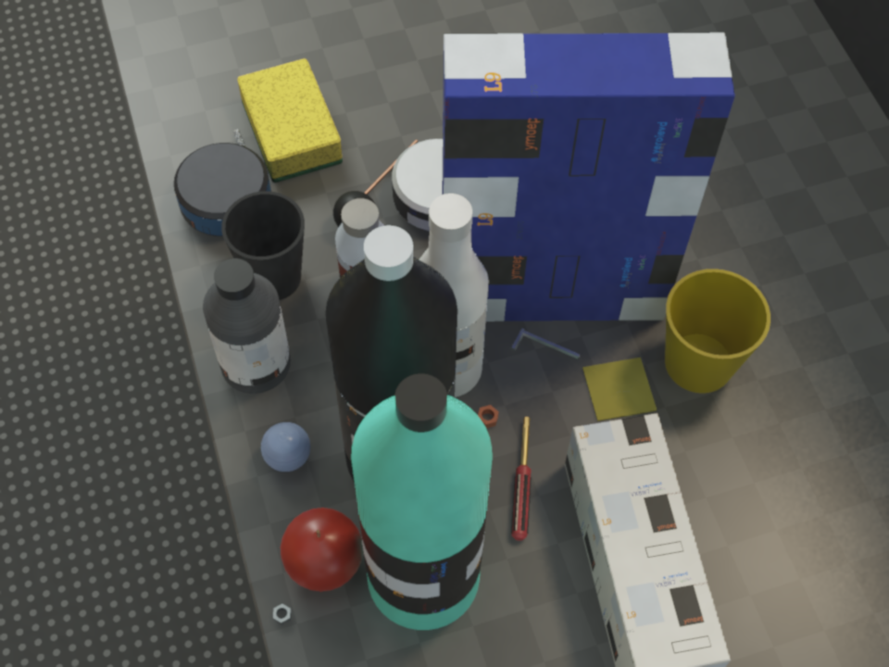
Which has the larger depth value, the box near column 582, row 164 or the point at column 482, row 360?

The point at column 482, row 360 is farther.

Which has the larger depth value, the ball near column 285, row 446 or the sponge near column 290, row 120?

The sponge is farther.

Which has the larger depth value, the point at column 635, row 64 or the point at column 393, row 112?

The point at column 393, row 112 is farther.

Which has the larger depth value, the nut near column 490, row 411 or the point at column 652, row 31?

The point at column 652, row 31 is farther.

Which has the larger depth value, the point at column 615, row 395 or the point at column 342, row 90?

The point at column 342, row 90 is farther.

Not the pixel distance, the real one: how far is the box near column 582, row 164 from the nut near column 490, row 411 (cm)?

Around 24.6 cm, point to point.

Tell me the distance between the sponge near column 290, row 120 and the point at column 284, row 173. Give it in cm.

4.9 cm

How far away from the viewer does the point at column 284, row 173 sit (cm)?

Its depth is about 117.3 cm.

